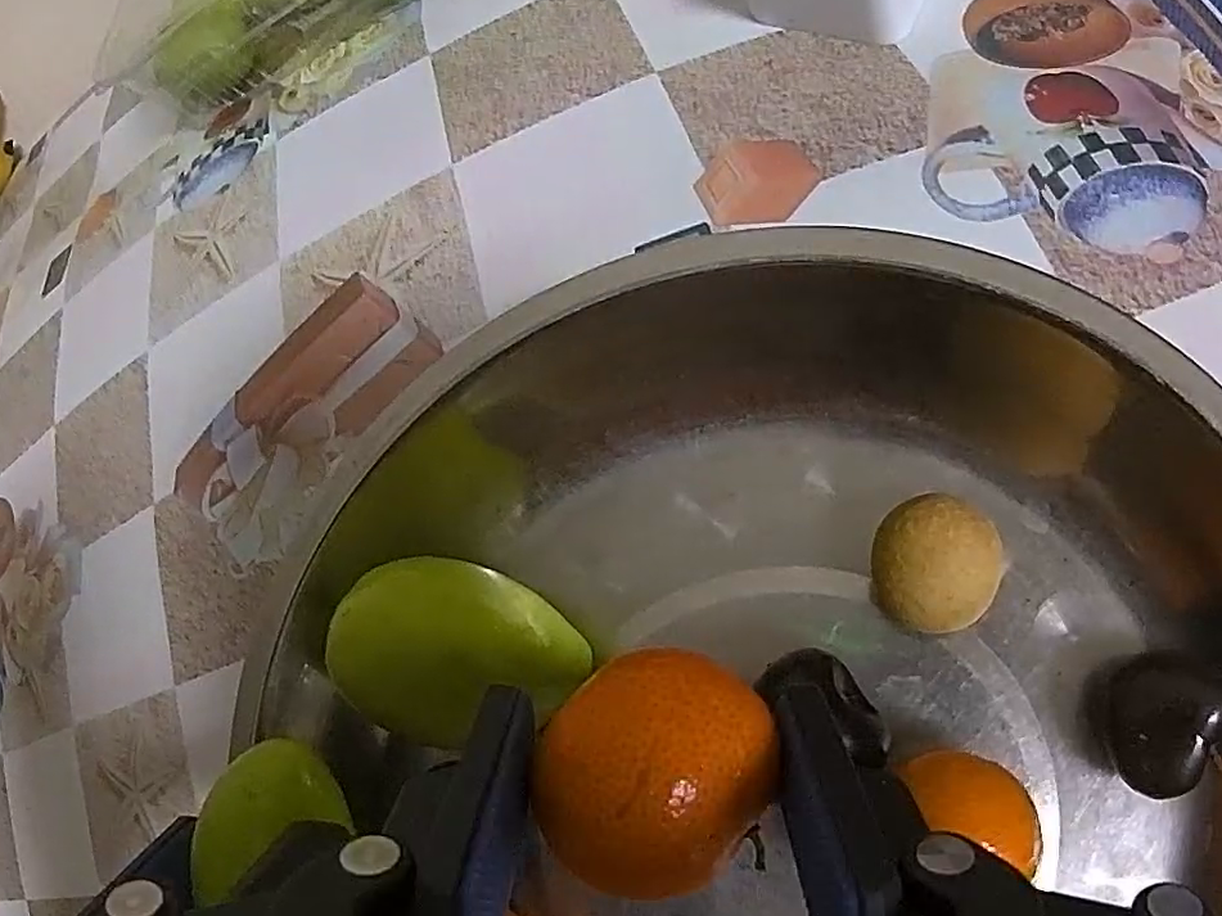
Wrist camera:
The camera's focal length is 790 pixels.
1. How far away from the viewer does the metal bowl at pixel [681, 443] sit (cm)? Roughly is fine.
17 cm
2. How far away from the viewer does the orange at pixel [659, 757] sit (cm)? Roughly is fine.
10 cm
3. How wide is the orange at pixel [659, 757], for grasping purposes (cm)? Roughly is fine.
3 cm
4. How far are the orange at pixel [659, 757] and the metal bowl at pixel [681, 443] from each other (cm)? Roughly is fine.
8 cm
